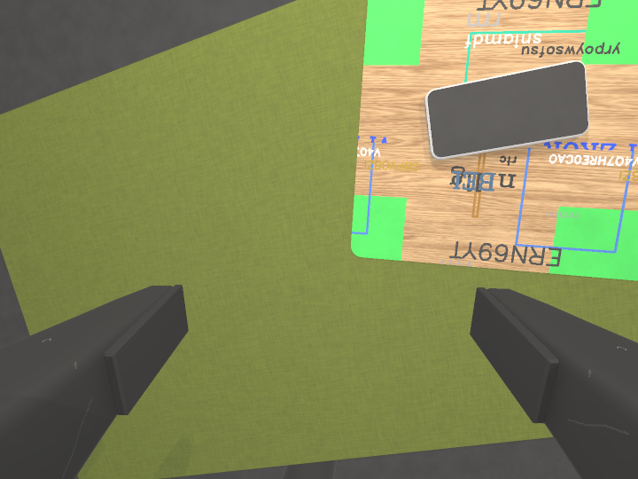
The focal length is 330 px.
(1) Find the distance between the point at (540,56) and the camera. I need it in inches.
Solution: 12.7 inches.
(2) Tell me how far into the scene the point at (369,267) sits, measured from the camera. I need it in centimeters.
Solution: 37.5 centimeters.
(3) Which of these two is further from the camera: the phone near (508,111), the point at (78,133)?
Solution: The point at (78,133).
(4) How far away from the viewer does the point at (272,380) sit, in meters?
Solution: 0.413 meters.
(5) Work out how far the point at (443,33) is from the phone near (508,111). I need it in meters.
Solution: 0.101 meters.
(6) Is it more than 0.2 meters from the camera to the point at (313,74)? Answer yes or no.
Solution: Yes.
